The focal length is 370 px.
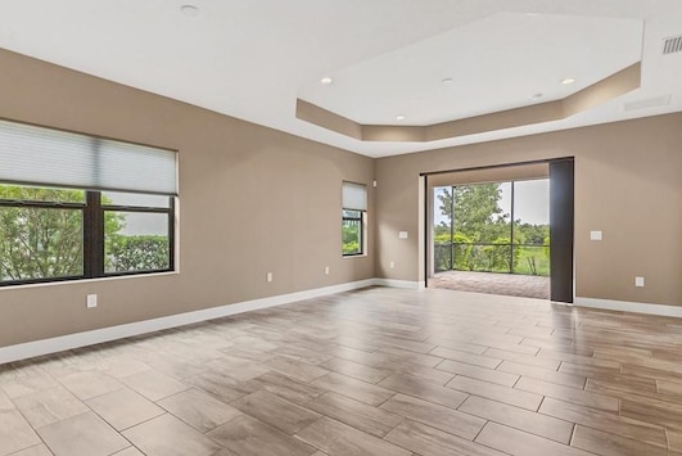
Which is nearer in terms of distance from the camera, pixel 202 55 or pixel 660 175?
pixel 202 55

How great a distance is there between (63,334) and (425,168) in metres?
6.38

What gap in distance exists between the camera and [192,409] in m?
2.33

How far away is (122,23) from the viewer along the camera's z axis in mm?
2836

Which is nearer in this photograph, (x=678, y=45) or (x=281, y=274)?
(x=678, y=45)

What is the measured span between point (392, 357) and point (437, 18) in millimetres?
2829

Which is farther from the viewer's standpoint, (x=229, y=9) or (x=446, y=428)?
(x=229, y=9)

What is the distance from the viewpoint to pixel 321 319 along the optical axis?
4830 millimetres

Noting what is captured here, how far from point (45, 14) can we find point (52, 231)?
1934 mm

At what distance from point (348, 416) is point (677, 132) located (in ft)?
19.3

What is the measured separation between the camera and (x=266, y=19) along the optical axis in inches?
113

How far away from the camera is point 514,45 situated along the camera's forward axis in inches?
148

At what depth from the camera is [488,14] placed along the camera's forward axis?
9.10 feet

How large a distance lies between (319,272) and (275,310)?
1440mm

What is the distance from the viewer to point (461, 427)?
220cm

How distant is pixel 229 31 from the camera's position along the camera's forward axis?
119 inches

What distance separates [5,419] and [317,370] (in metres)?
2.10

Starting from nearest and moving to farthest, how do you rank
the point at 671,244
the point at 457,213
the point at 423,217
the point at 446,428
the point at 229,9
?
the point at 446,428 → the point at 229,9 → the point at 671,244 → the point at 423,217 → the point at 457,213

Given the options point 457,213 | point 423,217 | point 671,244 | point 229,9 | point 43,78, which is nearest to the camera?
point 229,9

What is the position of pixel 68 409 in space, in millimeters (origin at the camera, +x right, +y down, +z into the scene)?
(-1802, 1199, 2284)

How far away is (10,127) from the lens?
10.3ft

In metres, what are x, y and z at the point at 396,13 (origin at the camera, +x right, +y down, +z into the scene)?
(0.40, -1.58, 2.78)

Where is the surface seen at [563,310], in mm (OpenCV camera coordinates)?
(3274, 1227, 5624)
